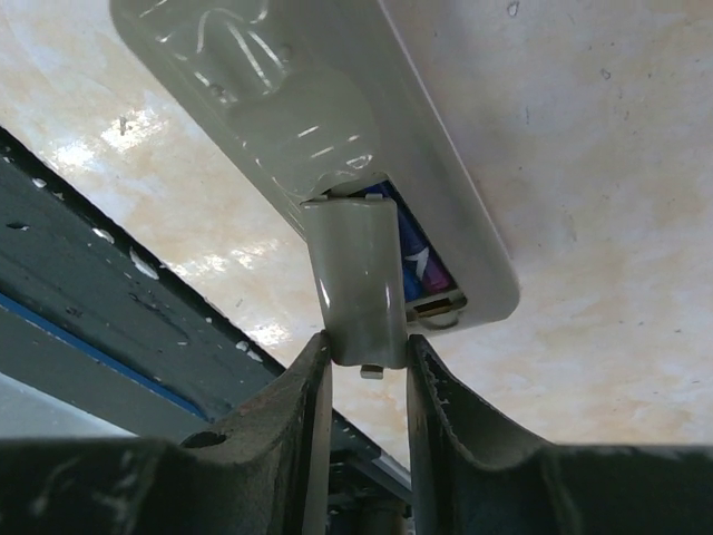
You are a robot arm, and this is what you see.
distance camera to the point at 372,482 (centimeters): 34.6
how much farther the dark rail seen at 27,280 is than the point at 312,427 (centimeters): 9.2
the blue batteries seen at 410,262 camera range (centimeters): 13.5
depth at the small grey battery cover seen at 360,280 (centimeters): 12.9
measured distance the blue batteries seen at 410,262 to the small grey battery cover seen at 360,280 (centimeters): 1.6
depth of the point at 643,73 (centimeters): 11.0
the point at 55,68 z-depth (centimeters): 12.2
